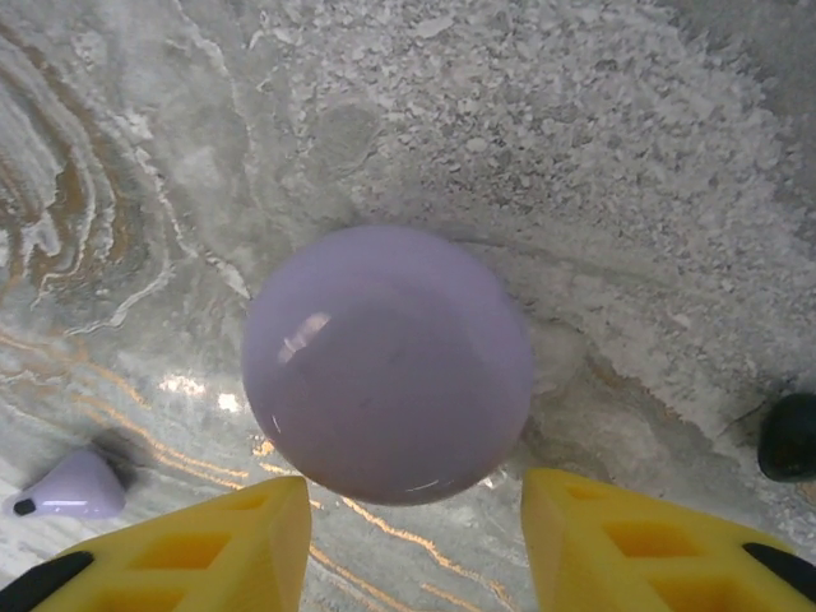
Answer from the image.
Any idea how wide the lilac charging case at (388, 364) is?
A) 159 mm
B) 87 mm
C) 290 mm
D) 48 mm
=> D) 48 mm
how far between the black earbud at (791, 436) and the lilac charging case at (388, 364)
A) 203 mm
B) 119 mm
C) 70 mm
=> C) 70 mm
